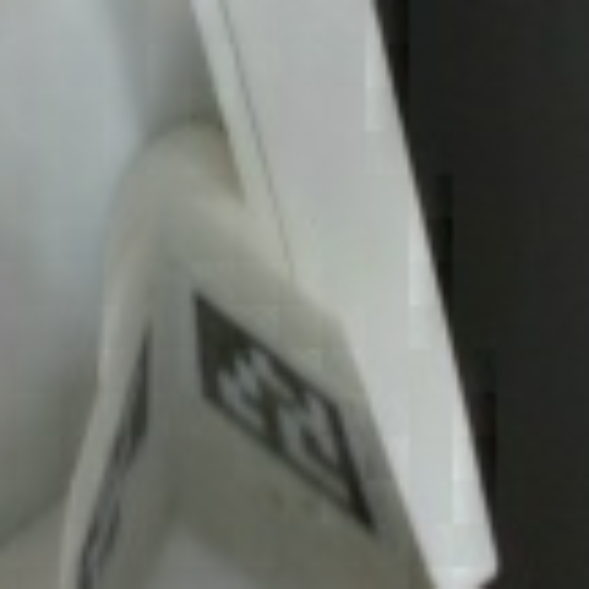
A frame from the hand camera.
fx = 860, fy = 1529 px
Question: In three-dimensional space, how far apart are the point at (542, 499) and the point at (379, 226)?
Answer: around 6.9 centimetres

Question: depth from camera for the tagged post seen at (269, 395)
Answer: around 9.8 centimetres

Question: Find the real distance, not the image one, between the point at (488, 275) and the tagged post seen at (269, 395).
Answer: around 8.7 centimetres

